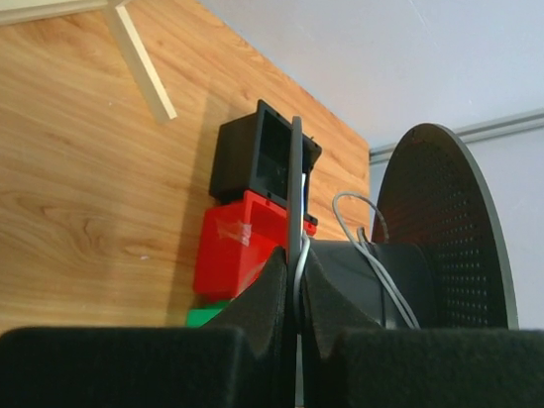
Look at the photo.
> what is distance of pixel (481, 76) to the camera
0.695 meters
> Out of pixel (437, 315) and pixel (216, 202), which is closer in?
pixel (437, 315)
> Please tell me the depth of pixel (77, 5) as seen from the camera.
0.412 meters
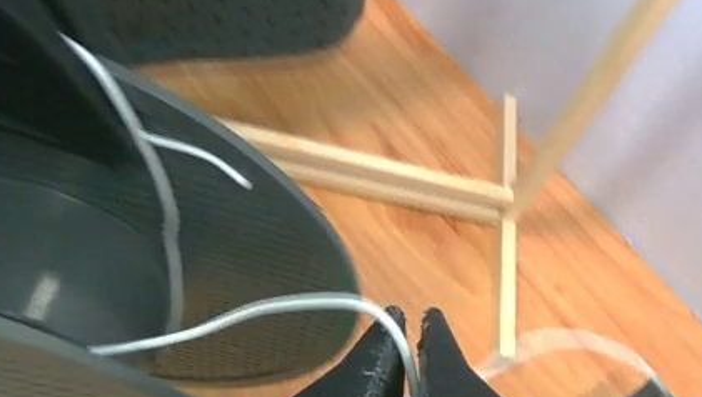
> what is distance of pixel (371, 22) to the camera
0.740 meters
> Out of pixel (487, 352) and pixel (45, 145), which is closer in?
pixel (45, 145)
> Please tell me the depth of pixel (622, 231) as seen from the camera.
0.647 meters
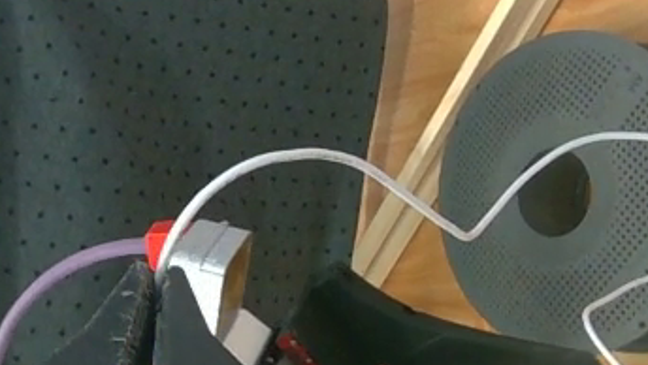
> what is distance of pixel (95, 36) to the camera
0.563 meters
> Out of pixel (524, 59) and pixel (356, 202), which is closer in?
pixel (524, 59)
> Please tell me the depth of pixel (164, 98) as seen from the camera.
0.612 meters
